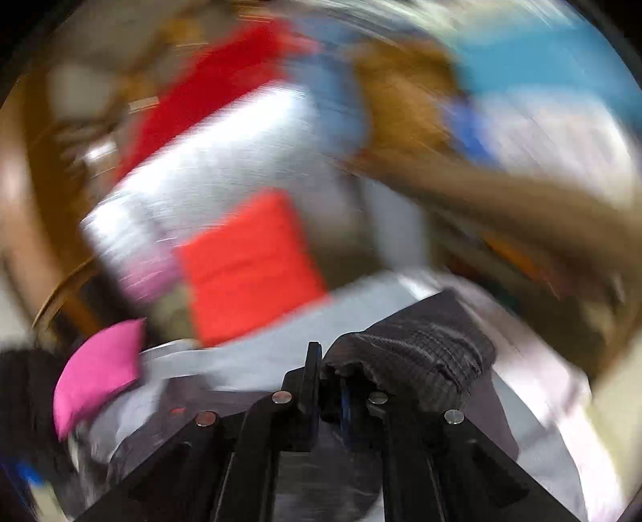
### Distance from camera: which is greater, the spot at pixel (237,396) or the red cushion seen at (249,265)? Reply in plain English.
The red cushion seen at (249,265) is deeper.

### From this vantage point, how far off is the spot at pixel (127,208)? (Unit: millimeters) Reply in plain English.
Somewhere near 658 mm.

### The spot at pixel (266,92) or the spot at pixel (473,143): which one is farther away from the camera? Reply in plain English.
It would be the spot at pixel (266,92).

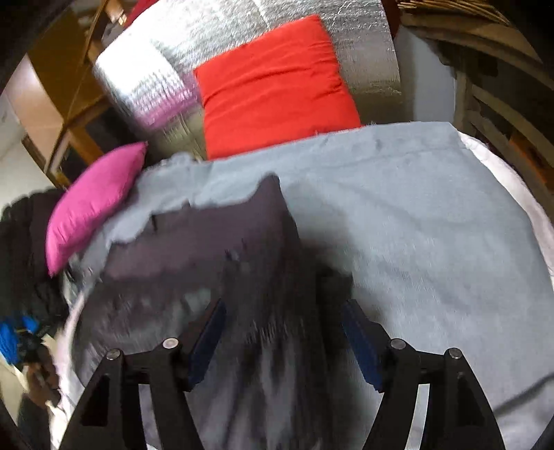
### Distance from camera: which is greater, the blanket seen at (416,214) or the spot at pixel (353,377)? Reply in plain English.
The blanket seen at (416,214) is deeper.

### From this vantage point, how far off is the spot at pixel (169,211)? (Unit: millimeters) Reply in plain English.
Somewhere near 358 mm.

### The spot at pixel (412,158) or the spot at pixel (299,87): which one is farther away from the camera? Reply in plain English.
It would be the spot at pixel (299,87).

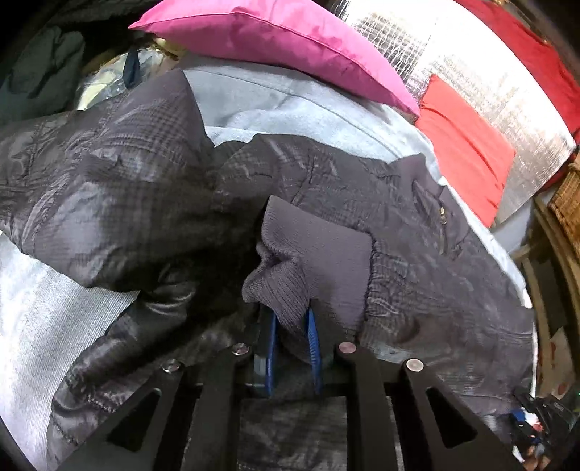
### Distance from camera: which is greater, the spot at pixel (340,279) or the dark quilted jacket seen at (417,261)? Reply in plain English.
The dark quilted jacket seen at (417,261) is deeper.

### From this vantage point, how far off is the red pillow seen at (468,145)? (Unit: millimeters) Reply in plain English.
Somewhere near 434 mm.

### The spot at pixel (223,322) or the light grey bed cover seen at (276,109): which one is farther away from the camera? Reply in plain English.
It would be the light grey bed cover seen at (276,109).

